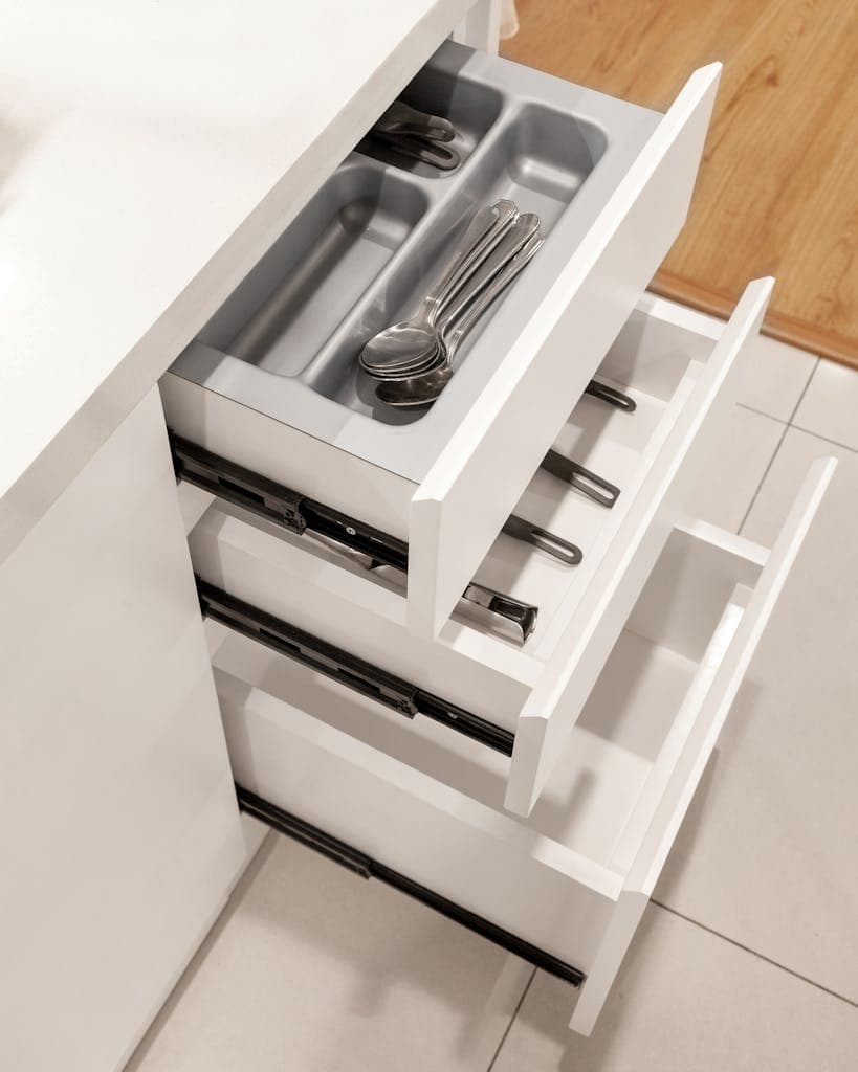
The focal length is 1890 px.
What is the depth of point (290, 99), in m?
1.28
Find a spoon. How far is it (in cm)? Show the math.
Pixel: (456, 271)
Opposite edges: (378, 374), (509, 203)
Size in pixels = sqrt((509 - 378)**2 + (374 - 203)**2) = 215 px
Actual size ~ 16.5 cm
Depth = focal length * actual size / size in pixels = 1890 * 16.5 / 215 = 145.0 cm
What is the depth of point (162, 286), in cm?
117.8
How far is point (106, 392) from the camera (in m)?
1.14
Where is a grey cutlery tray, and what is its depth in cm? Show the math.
Pixel: (407, 248)
Opposite edges: (253, 406), (587, 89)
Size in pixels = sqrt((587 - 253)**2 + (406 - 89)**2) = 460 px
Actual size ~ 36.2 cm
Depth = focal length * actual size / size in pixels = 1890 * 36.2 / 460 = 148.7 cm
